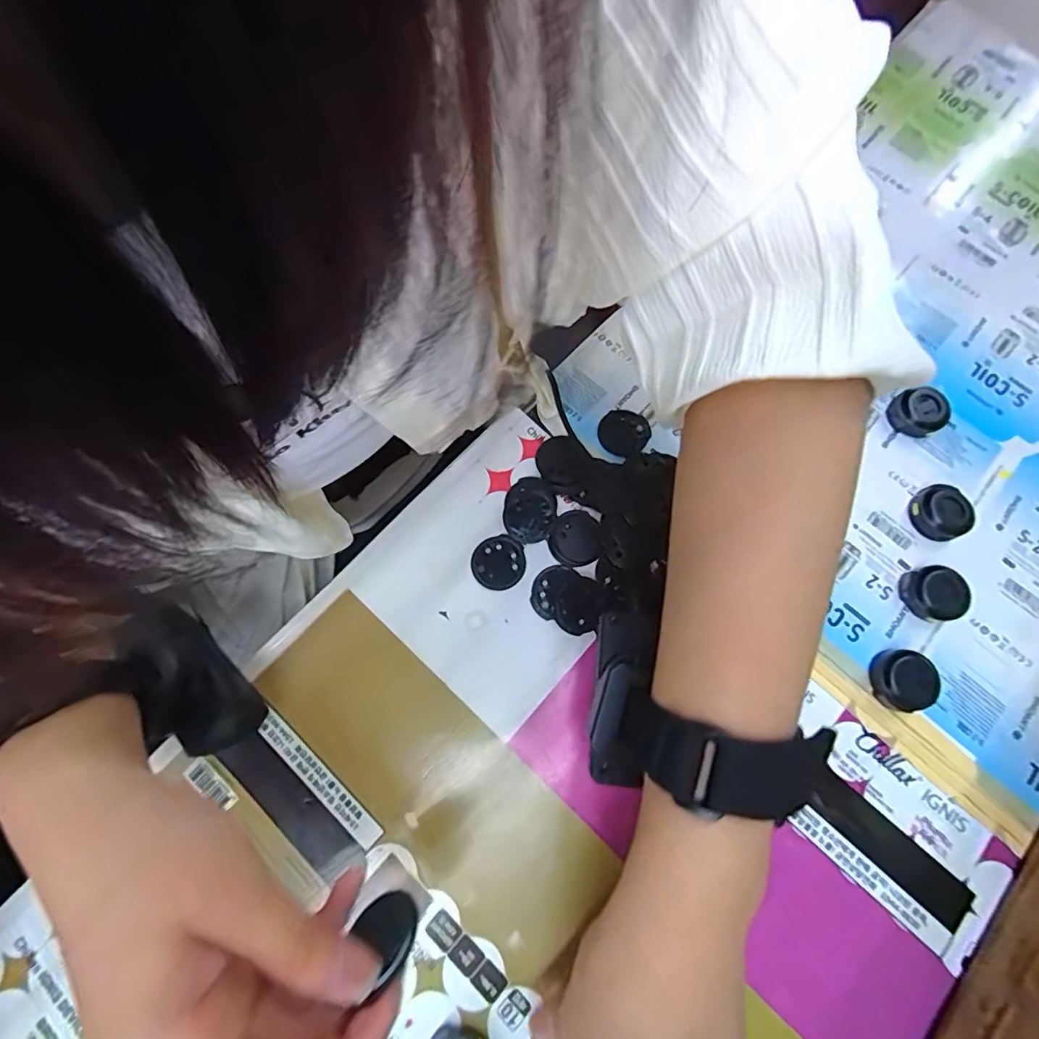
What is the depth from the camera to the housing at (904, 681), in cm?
27.5
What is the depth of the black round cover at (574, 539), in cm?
29.7
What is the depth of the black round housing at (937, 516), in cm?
30.3
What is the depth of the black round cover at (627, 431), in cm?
31.6
